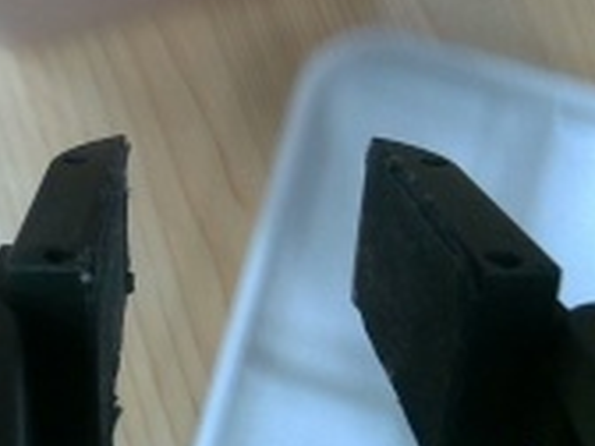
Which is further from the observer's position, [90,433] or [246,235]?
[246,235]

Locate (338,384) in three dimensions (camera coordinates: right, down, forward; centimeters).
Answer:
(1.2, 5.3, 26.7)

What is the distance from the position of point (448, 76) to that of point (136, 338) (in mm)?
136

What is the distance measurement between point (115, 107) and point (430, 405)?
185 millimetres

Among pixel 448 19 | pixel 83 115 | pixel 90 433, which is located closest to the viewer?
pixel 90 433

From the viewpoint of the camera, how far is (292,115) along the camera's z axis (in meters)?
0.26

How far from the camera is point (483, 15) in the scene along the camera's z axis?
0.27 m

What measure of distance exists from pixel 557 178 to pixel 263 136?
101 mm

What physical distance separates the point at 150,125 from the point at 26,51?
4.7 cm

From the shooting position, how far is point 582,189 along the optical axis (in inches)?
11.00

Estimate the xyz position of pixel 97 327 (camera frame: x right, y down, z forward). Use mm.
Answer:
(-20, 10, 74)

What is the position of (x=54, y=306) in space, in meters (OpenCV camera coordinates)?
(-0.023, 0.008, 0.072)

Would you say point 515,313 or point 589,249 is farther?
point 589,249

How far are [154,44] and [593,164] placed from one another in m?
0.15

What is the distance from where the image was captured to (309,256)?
262 millimetres

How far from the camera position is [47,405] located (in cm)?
7.5

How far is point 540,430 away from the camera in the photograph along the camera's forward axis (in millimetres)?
81

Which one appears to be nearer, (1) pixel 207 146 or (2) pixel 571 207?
(1) pixel 207 146

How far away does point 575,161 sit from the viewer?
0.912 feet

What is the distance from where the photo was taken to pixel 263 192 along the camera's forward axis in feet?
0.84

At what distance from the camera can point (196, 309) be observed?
0.26m

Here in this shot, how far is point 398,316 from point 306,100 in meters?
0.17

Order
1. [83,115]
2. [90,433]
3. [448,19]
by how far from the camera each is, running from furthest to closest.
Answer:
[448,19] → [83,115] → [90,433]
